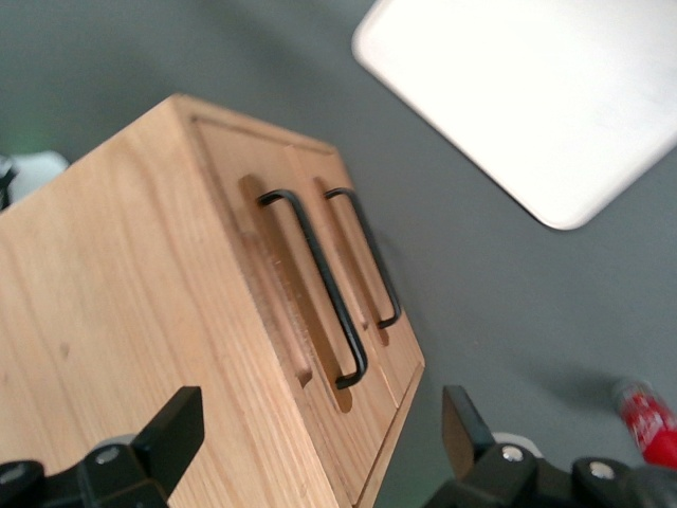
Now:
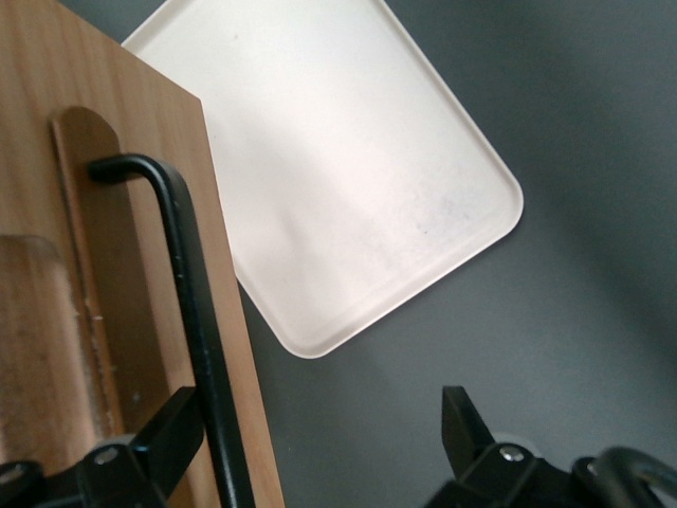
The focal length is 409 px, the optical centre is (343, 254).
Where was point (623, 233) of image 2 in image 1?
out of view
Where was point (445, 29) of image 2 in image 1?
out of view
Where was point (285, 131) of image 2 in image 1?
[512, 51]
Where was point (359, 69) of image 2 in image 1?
out of view
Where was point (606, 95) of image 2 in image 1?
out of view
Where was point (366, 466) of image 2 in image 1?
[629, 305]
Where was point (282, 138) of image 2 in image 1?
[511, 56]
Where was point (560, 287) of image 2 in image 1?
out of view
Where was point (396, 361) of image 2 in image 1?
[644, 213]
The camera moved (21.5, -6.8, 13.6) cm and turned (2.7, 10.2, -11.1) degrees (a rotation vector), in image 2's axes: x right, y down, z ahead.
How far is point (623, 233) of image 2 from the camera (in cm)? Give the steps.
Match in image 1: out of view, so can't triangulate
Depth by eye ≈ 35.3 cm
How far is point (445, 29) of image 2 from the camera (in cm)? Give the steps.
Match in image 1: out of view, so can't triangulate
Depth by eye ≈ 36.9 cm
